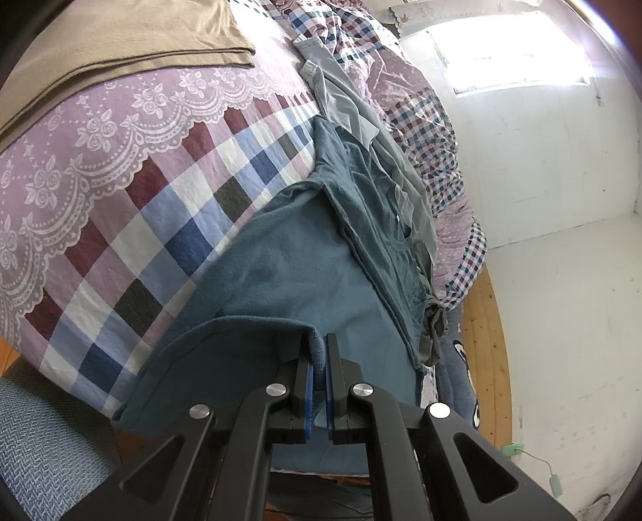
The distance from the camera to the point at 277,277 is 18.2 cm.
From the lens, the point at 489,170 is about 116.9 cm away.
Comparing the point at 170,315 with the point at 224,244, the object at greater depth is the point at 224,244.
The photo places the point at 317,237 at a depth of 22.7 cm.
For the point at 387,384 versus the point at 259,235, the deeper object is the point at 387,384.
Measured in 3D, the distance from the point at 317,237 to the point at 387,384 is 23.9 cm.
